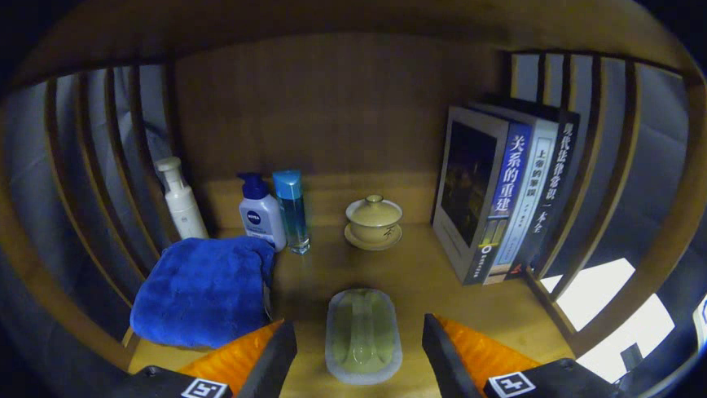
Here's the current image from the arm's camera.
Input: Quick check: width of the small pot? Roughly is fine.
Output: ~8 cm
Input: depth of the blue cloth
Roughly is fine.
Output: ~25 cm
